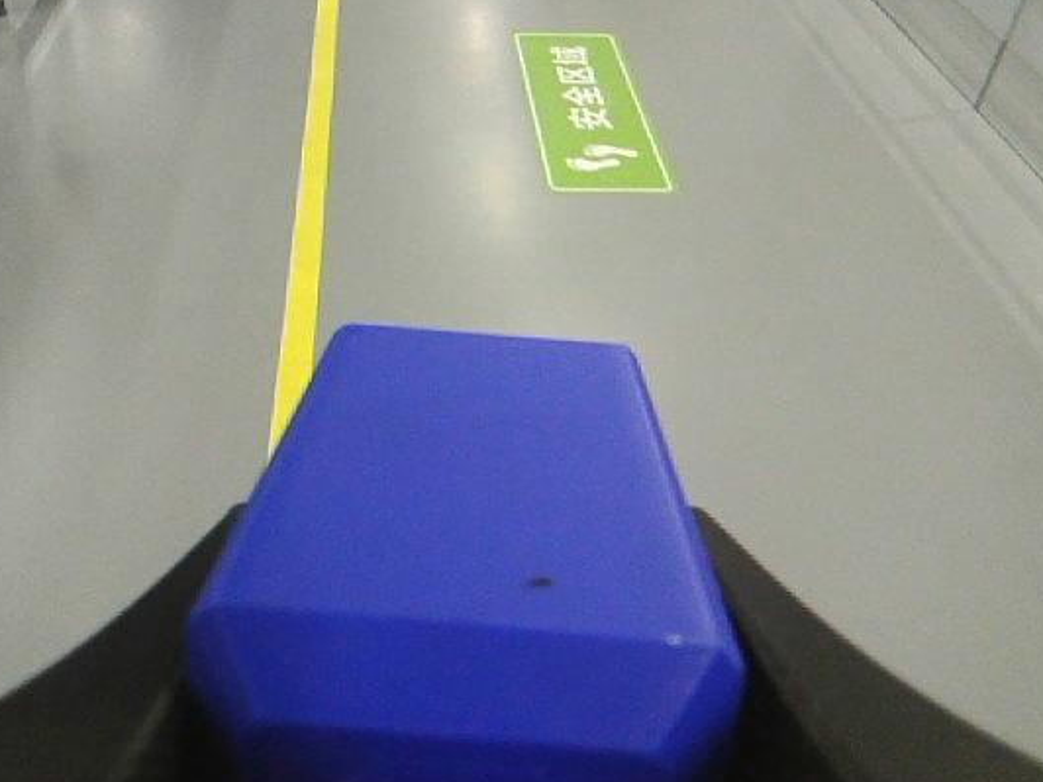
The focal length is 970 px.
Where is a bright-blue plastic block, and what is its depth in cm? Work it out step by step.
Position in the image: (461, 632)
Edge pixels: (210, 581), (714, 581)
Size in the image = 714 - 210 = 504 px
Real size ≈ 4.9 cm
Distance = focal length × real size / size in the image = 970 × 4.9 / 504 = 9.4 cm
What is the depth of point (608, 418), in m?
0.124
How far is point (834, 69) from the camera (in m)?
2.553
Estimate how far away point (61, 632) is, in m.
1.203
